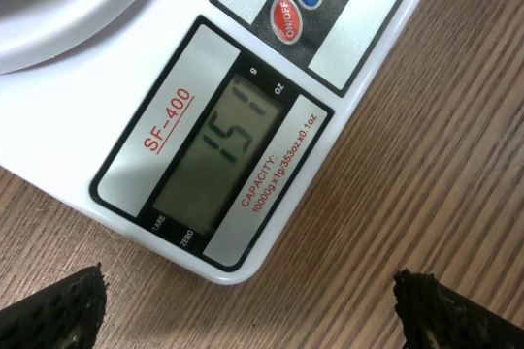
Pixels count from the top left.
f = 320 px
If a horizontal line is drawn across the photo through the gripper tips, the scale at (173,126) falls above it.
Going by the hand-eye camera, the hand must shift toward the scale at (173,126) up.
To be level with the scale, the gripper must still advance 27 mm.
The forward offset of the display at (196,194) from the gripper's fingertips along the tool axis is 20 mm.
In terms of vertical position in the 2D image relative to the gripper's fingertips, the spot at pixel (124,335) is further down.
